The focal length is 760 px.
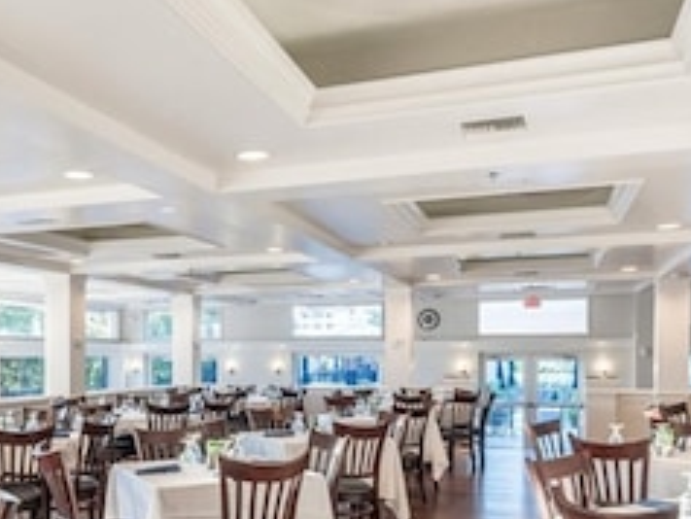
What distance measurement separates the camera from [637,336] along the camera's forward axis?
1548cm

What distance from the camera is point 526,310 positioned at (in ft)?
53.9

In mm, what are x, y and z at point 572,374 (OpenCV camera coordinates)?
(4440, 2452, 16307)

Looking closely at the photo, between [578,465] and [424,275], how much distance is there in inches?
298

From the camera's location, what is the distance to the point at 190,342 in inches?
500

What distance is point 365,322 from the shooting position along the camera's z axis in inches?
701

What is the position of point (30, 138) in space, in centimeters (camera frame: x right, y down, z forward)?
(-171, -65, 395)

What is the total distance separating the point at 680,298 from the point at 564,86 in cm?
826

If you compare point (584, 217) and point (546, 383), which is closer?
point (584, 217)

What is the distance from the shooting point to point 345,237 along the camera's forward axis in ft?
27.0

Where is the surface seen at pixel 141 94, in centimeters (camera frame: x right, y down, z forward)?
(-102, -79, 371)

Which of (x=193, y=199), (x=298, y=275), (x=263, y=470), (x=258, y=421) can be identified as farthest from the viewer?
(x=298, y=275)

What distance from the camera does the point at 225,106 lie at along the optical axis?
3.93 m

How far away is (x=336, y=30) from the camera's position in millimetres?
3948

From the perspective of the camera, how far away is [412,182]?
522 centimetres

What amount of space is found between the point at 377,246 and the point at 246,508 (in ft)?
17.5

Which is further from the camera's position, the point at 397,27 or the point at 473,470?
the point at 473,470

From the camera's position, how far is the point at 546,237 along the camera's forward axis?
8.62m

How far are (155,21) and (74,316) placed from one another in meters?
7.43

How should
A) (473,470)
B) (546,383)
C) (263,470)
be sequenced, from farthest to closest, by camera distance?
1. (546,383)
2. (473,470)
3. (263,470)

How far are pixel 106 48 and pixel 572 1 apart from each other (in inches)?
82.0

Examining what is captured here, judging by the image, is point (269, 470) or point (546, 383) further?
point (546, 383)

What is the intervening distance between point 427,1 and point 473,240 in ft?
16.4
